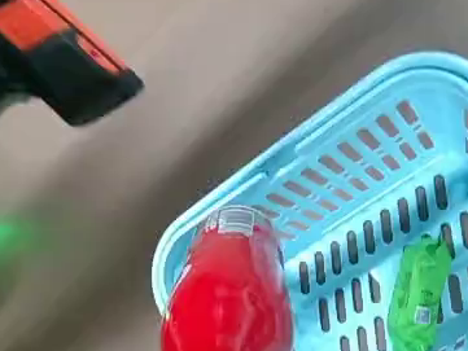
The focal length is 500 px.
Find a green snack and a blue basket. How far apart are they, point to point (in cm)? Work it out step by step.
Green snack: at (425, 260), depth ~ 46.7 cm
Blue basket: at (423, 150), depth ~ 50.1 cm
Gap in the image plane ~ 10.7 cm
Depth gap = 50.1 - 46.7 = 3.4 cm
Straight-line distance = sqrt(gap in the image plane**2 + depth gap**2) = sqrt(10.7**2 + 3.4**2) = 11.2 cm
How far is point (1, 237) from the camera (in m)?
0.84
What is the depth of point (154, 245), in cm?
68.2
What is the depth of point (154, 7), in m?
0.74
